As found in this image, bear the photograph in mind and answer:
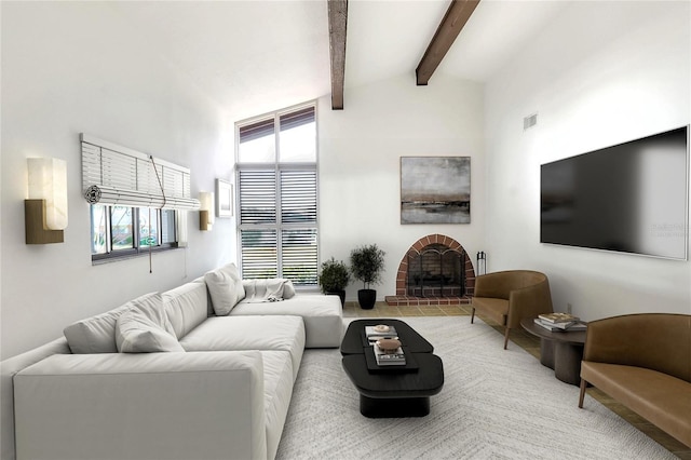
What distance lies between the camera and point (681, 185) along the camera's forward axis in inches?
106

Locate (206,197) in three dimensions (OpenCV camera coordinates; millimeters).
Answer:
(-1702, -404, 4574)

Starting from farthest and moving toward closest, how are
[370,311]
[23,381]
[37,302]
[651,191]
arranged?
[370,311] > [651,191] > [37,302] > [23,381]

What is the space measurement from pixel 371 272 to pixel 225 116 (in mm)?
3284

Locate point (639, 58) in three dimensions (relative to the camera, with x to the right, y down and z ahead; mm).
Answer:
(2435, -1417, 3086)

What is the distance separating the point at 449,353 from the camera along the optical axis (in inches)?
147

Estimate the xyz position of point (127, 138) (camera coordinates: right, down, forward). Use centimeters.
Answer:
(-176, -74, 302)

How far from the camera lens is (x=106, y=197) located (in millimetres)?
2592

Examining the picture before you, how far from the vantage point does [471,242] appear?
6172mm

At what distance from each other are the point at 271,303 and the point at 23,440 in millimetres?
2455

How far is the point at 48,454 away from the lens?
1.67m

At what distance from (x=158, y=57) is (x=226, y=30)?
68 cm

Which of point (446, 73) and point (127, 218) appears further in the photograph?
point (446, 73)

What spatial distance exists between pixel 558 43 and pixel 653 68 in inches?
58.0

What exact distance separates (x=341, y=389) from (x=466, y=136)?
15.5 feet

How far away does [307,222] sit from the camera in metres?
6.30

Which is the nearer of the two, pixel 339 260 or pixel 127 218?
pixel 127 218

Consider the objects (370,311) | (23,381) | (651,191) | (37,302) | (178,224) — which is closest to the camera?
(23,381)

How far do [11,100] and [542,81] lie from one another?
196 inches

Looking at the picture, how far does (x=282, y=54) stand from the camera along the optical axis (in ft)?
14.1

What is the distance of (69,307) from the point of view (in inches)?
93.0

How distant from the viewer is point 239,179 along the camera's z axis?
631 cm
